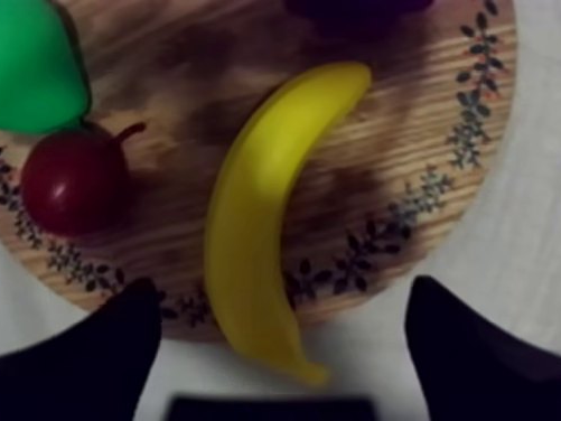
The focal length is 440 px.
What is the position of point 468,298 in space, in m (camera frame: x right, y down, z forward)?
(0.103, 0.049, 0.220)

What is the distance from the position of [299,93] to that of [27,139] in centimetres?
13.9

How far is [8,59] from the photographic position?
5.64 inches

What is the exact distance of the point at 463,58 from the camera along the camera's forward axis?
183 mm

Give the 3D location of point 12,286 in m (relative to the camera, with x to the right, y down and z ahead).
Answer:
(-0.155, 0.043, 0.214)

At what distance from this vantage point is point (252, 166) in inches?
6.51

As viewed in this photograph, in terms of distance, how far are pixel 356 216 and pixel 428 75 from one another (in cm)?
7.5

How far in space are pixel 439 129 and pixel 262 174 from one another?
0.287 ft

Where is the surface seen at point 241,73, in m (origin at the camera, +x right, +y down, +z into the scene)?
(-0.018, -0.062, 0.191)

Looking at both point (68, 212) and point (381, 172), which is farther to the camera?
point (381, 172)

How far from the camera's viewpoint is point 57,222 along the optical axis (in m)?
0.164

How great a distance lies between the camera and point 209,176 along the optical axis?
20.1cm

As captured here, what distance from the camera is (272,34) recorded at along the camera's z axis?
0.188 m

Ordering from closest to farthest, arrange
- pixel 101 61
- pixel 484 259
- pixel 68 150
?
pixel 68 150, pixel 101 61, pixel 484 259

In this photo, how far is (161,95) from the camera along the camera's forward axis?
19.3 centimetres

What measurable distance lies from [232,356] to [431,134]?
0.500ft

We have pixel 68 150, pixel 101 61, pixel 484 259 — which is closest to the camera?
pixel 68 150

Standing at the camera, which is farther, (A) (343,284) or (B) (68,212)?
(A) (343,284)

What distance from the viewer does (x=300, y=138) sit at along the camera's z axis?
166 mm

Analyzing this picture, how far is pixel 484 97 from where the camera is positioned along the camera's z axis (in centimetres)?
18.5

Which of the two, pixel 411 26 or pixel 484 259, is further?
pixel 484 259

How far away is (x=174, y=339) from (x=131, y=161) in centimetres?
9.0

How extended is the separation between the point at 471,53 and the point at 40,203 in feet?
0.663
